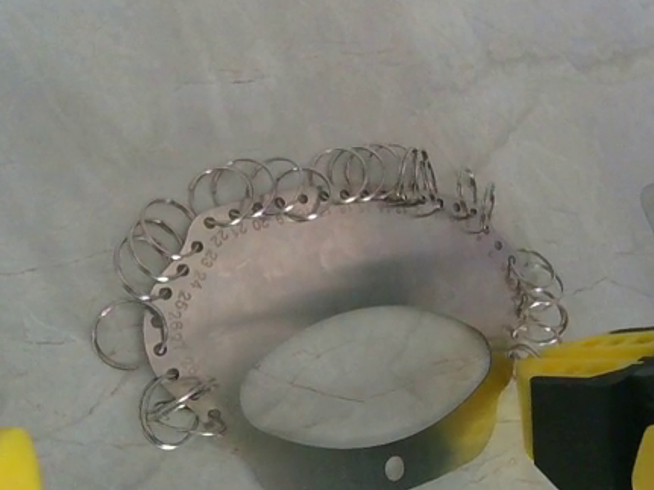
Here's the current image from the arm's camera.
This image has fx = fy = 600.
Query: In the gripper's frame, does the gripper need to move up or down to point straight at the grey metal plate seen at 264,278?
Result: down
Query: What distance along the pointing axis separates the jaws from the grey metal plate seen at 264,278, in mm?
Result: 121 mm
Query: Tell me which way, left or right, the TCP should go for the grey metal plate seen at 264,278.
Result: left
